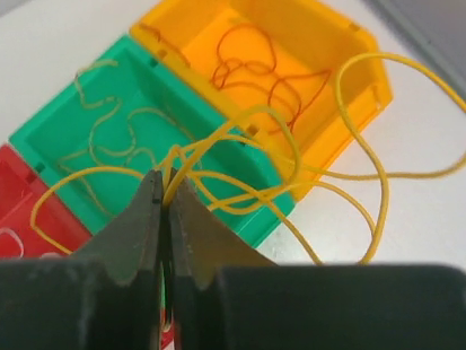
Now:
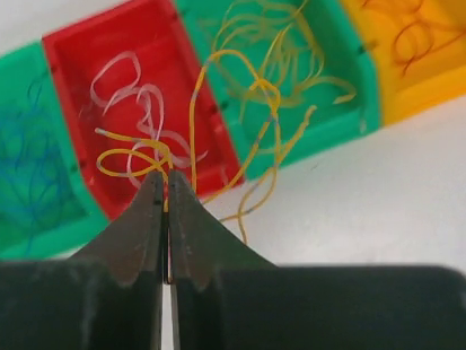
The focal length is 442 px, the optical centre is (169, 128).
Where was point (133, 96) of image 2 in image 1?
out of view
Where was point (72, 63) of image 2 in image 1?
out of view
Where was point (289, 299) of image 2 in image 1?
on the gripper
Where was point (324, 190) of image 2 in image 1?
hidden
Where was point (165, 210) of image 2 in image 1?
on the gripper
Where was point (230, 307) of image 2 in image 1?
on the gripper
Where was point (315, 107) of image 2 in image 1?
hidden
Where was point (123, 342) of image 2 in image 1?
on the gripper
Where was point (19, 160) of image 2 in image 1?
out of view
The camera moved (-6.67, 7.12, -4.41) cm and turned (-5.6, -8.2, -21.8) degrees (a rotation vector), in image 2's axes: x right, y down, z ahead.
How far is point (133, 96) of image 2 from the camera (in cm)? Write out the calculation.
Match in image 1: out of view, so can't triangulate
Depth by eye ≈ 43.5 cm
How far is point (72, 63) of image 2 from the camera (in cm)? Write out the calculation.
Match in image 1: out of view, so can't triangulate
Depth by eye ≈ 40.8 cm
